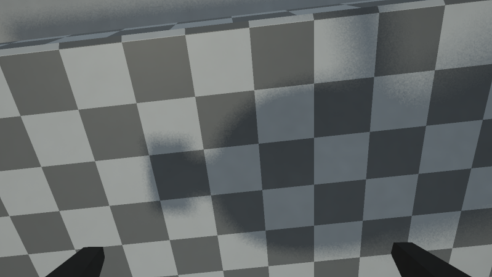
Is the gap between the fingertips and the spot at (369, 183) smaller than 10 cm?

yes

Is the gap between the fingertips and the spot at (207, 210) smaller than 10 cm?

yes

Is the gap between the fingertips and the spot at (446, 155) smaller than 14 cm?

yes

